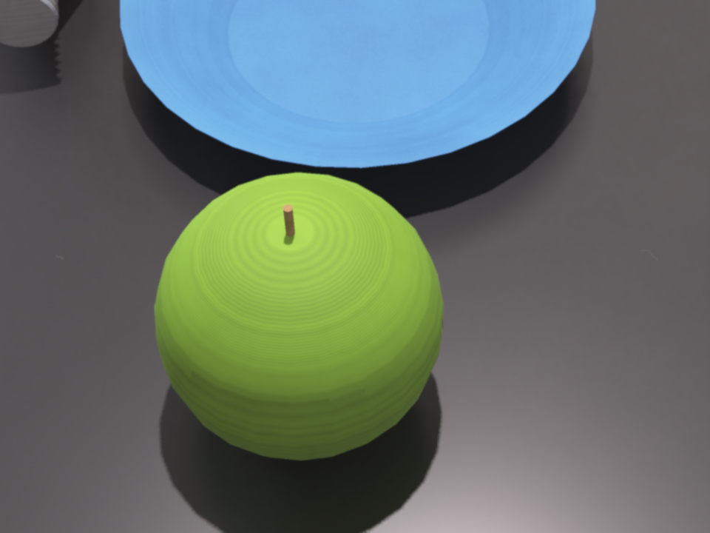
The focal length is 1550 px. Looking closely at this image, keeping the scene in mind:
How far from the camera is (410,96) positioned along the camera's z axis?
1.748ft

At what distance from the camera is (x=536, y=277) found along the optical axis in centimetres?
48.9

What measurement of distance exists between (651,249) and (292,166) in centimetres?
12.2

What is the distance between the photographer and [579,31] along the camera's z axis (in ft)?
1.72

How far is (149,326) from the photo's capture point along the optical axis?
1.582 ft

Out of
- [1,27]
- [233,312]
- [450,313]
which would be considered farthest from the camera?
[1,27]

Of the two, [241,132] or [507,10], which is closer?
[241,132]

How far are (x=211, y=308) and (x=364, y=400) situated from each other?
47mm

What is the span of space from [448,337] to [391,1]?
14.8cm

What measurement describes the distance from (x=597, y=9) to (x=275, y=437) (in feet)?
0.76

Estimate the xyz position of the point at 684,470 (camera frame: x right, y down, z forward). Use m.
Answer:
(0.095, 0.059, 0.444)

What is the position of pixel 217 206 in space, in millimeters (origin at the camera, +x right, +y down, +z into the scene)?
(-38, -17, 424)

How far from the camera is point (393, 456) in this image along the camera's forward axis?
451 millimetres

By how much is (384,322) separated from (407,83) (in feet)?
0.51

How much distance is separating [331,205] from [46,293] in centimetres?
12.2

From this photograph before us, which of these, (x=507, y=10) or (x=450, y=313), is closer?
(x=450, y=313)

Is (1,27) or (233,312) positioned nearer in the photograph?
(233,312)

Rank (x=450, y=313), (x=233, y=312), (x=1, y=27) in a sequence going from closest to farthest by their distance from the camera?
(x=233, y=312) → (x=450, y=313) → (x=1, y=27)

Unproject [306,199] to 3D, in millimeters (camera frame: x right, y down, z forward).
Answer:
(-13, -18, 416)

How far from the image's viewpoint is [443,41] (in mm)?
549

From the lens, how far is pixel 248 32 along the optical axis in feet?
1.82

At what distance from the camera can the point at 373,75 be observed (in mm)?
540

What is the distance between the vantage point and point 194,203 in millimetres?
512
